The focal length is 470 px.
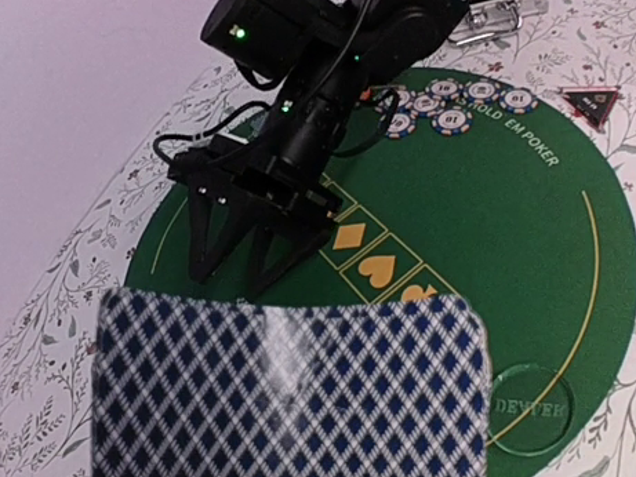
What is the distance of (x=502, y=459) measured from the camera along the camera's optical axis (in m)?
0.256

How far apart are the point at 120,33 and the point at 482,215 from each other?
0.517 m

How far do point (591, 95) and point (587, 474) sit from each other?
345 millimetres

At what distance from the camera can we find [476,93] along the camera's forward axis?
1.482 ft

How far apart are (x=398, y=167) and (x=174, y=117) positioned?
366 mm

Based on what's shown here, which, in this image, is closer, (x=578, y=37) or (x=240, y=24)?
(x=240, y=24)

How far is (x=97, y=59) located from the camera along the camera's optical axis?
1.785 ft

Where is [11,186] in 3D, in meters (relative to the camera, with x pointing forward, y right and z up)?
(0.484, -0.369, 0.066)

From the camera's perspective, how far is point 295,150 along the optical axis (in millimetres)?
315

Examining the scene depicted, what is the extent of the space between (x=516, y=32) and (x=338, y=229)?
0.342 m

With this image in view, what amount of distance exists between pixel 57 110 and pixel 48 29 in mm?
105

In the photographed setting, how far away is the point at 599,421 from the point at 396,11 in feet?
0.950

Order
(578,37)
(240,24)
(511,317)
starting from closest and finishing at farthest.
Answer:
(240,24) < (511,317) < (578,37)

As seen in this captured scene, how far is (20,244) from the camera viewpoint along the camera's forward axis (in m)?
0.506

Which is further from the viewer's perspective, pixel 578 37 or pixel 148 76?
pixel 148 76

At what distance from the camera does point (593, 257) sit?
0.311 m

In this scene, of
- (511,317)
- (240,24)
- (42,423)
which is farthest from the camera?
(42,423)

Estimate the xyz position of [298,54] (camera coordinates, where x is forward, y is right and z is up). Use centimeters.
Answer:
(29.9, -1.2, 12.4)

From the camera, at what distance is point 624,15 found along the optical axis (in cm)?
46.0

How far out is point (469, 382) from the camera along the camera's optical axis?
0.063 metres

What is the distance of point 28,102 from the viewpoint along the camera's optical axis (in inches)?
18.78

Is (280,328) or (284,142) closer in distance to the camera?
(280,328)

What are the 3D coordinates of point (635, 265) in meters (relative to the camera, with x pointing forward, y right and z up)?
(0.295, 0.236, -0.018)
